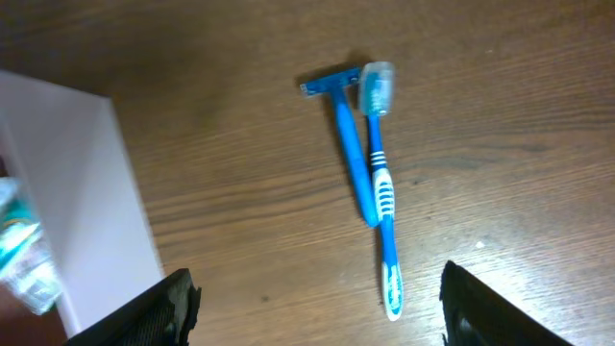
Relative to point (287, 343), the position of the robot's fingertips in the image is higher.
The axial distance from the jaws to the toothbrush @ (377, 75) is 6.0 in.
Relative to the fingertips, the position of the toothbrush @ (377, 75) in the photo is higher.
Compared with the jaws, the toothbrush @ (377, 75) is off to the right.
